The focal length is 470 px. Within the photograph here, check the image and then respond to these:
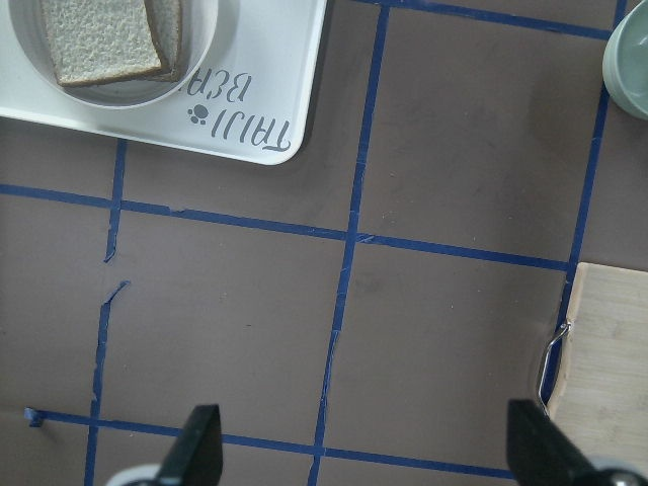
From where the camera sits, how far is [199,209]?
1.588ft

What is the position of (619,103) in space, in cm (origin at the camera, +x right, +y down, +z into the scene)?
(28.5, -13.5, 45.5)

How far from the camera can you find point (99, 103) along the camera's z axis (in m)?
0.462

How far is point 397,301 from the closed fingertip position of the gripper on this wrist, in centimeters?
34.4

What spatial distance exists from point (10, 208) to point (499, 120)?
507 millimetres

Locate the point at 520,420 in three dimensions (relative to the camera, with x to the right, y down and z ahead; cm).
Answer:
(5.6, 5.1, 13.5)

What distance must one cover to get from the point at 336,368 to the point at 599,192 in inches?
13.03

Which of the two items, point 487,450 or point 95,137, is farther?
point 487,450

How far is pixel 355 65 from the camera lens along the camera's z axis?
1.553ft

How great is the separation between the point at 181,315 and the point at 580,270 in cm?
41.8

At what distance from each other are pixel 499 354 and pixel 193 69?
0.433m

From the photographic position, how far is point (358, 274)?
495 mm

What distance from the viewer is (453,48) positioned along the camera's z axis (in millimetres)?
472

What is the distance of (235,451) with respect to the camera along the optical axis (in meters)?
0.512

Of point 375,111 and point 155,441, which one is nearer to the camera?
point 375,111

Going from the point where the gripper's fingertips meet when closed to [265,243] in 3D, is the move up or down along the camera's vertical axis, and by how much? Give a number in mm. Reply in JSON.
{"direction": "up", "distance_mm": 57}

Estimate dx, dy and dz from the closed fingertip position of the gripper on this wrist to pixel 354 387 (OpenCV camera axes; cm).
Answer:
(1.9, 9.7, 34.6)

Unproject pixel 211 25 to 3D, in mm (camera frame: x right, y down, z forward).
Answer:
(-115, -218, 472)

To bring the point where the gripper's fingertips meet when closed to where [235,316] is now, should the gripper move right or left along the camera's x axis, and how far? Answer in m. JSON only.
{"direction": "left", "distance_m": 0.107}

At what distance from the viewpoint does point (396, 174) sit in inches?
19.08

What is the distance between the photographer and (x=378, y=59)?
18.62 inches

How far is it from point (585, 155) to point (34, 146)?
1.851 ft

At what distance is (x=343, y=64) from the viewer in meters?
0.473

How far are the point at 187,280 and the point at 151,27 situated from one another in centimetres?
24.6
